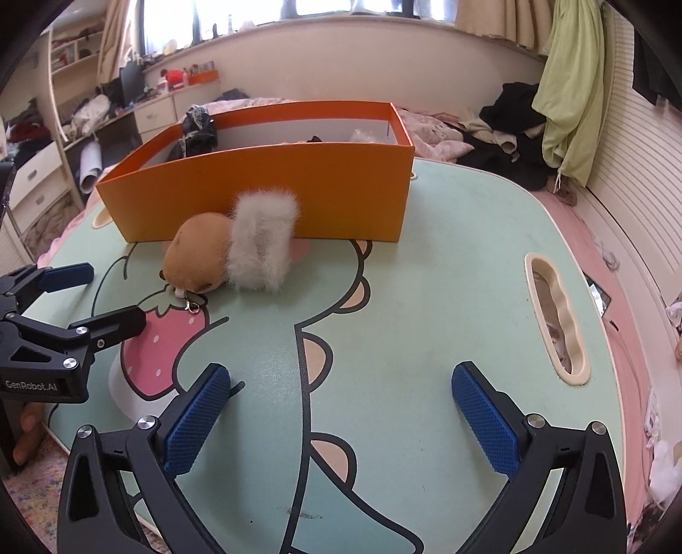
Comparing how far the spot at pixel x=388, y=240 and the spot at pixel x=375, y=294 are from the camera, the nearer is the spot at pixel x=375, y=294.
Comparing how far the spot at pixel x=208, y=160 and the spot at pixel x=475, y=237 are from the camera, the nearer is the spot at pixel x=208, y=160.
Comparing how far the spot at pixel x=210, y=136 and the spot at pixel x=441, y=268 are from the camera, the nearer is the spot at pixel x=441, y=268.
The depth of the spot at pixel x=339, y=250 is 16.7 cm.
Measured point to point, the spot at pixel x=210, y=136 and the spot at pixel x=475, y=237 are 23.9 cm apart.
